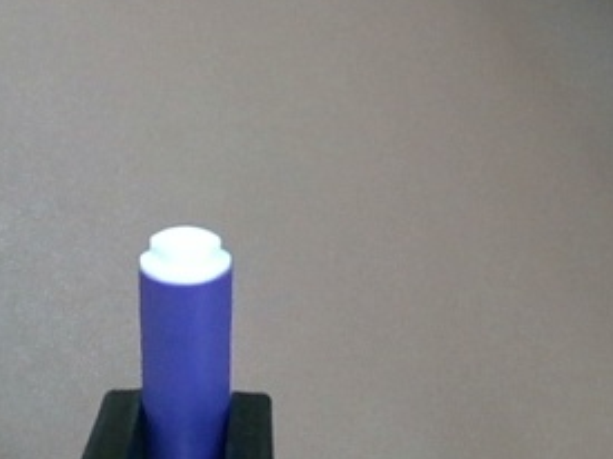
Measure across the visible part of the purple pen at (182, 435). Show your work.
Actual span ≈ 1.3 cm
Opposite edges: (148, 435), (224, 435)
Span in the image = 224 - 148 = 76 px
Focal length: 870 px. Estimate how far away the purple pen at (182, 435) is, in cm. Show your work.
Depth = focal length × actual span / span in the image = 870 × 1.3 / 76 = 14.9 cm
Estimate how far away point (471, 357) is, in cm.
32.0
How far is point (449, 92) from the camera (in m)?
0.372
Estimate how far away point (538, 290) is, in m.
0.340
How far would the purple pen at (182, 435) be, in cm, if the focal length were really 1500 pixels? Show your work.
Depth = focal length × actual span / span in the image = 1500 × 1.3 / 76 = 25.7 cm
